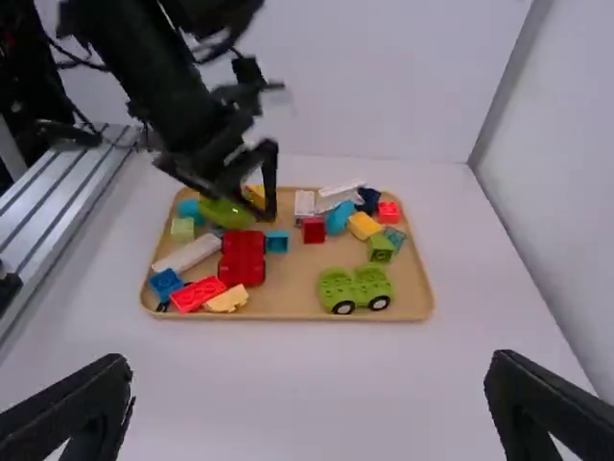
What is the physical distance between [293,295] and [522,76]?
558 millimetres

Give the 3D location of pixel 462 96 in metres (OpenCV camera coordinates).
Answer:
(0.286, -0.256, 0.691)

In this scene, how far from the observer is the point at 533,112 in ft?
2.023

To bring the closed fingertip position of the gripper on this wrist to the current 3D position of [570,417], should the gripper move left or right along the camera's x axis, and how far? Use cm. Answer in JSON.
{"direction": "right", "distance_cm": 4.6}

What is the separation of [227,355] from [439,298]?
0.292m

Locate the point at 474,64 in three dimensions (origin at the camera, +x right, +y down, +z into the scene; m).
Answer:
(0.291, -0.298, 0.653)

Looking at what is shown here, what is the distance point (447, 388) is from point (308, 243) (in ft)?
0.884

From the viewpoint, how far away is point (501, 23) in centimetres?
60.9

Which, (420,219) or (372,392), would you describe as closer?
(372,392)

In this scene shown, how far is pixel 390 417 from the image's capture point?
1.291 feet

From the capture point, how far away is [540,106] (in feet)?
1.973

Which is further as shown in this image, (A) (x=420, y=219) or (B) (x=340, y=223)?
(A) (x=420, y=219)

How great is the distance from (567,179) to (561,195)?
24 millimetres

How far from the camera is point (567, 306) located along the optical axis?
1.695 ft

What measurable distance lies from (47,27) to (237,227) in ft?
1.506

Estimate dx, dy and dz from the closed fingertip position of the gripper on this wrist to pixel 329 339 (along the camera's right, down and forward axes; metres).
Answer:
(0.025, 0.092, 0.362)

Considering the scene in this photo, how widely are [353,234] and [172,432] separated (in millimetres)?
362

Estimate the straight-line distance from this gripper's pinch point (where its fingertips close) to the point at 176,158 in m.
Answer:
0.269

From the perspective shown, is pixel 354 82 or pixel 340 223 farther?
pixel 354 82

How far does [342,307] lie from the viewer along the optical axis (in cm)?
47.7

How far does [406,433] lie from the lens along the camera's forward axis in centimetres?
38.2

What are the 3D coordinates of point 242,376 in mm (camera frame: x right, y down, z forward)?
(-73, 155, 414)

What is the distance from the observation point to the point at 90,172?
2.006 feet

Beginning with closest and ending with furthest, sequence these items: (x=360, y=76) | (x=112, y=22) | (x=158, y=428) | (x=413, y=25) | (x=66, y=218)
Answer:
(x=112, y=22) < (x=158, y=428) < (x=66, y=218) < (x=413, y=25) < (x=360, y=76)

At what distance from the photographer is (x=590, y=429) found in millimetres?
61

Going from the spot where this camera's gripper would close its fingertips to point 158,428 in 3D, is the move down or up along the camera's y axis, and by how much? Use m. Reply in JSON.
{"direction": "down", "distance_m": 0.156}

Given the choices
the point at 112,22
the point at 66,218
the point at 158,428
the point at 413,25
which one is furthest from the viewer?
the point at 413,25
